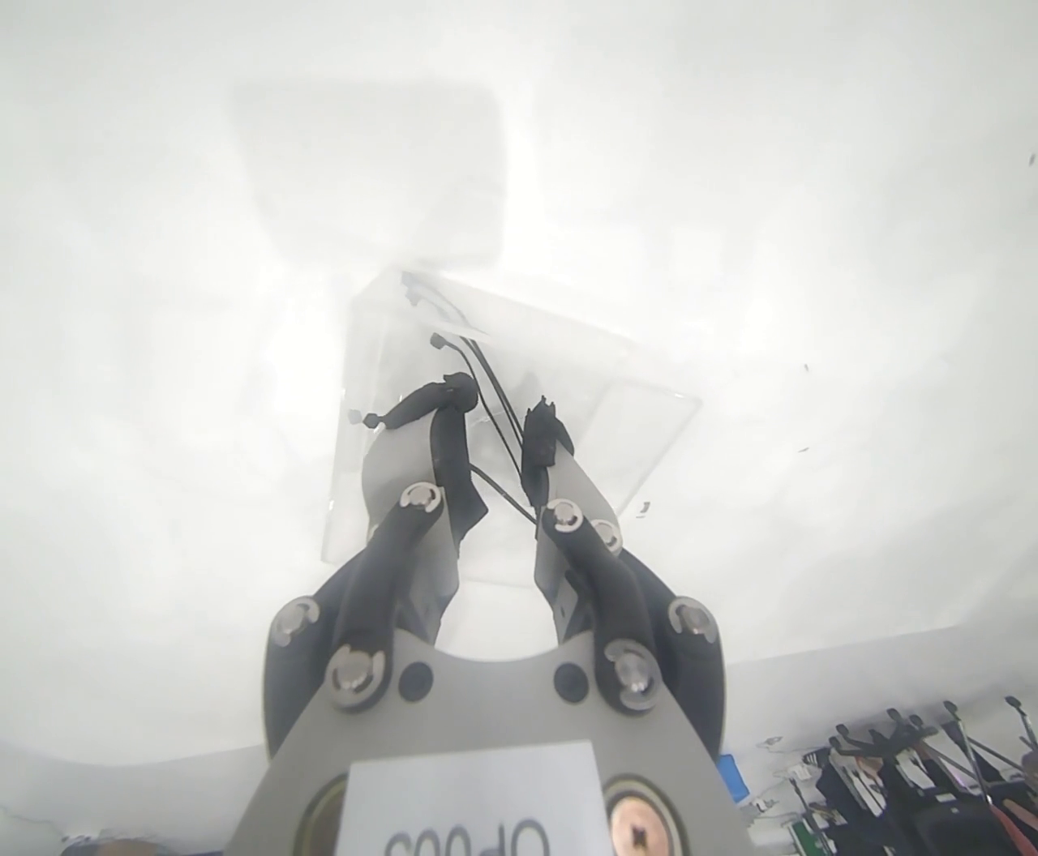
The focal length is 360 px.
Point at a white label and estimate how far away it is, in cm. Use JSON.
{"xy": [528, 801], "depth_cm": 4.8}
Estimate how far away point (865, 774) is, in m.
3.013
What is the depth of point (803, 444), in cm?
17.0
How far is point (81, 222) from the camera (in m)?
0.104
